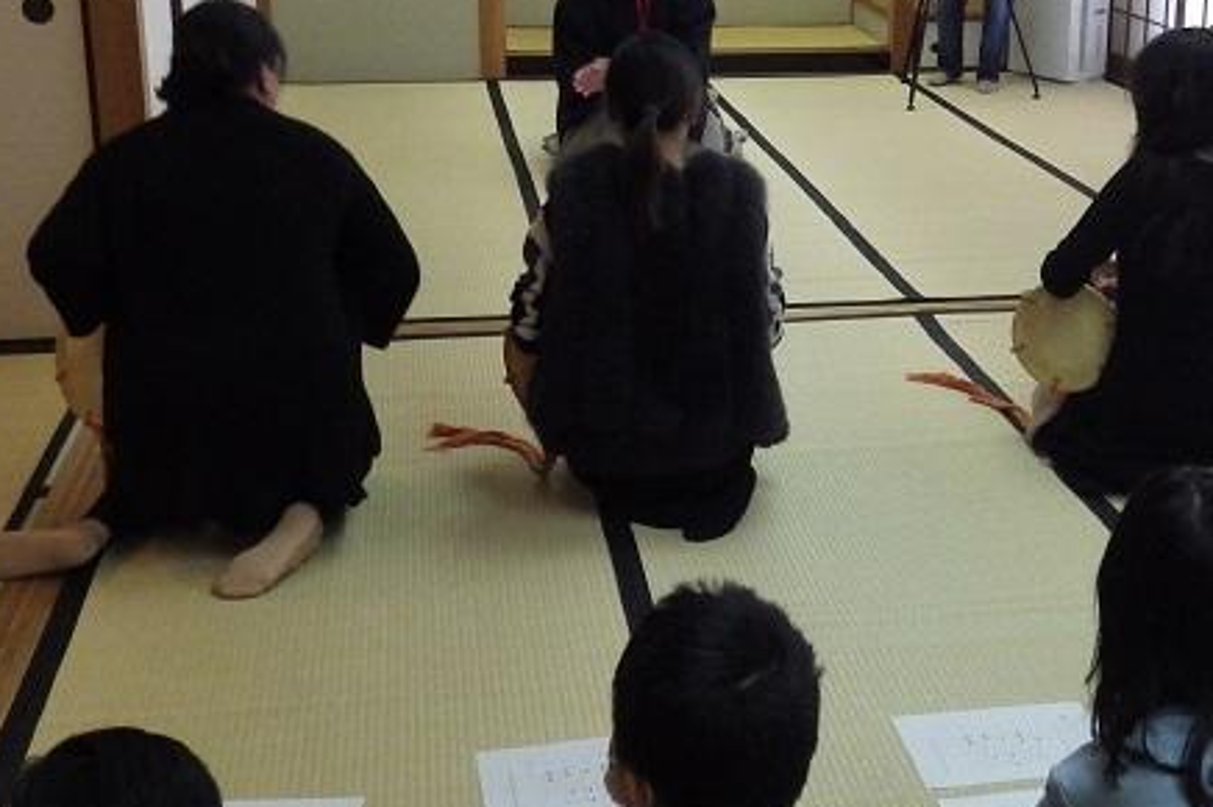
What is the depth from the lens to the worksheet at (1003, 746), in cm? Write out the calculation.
Edge pixels: (905, 752), (1087, 736)
Physical size parallel to the image plane ≈ 27.2 cm
Apparent size = √((1087 − 905)² + (752 − 736)²) = 183 px
Focal length ≈ 1770 px
Depth = focal length × physical size / apparent size = 1770 × 27.2 / 183 = 263.1 cm
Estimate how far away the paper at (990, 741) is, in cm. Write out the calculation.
Edge pixels: (903, 750), (1088, 735)
Physical size parallel to the image plane ≈ 27.4 cm
Apparent size = √((1088 − 903)² + (750 − 735)²) = 186 px
Depth = focal length × physical size / apparent size = 1770 × 27.4 / 186 = 260.7 cm
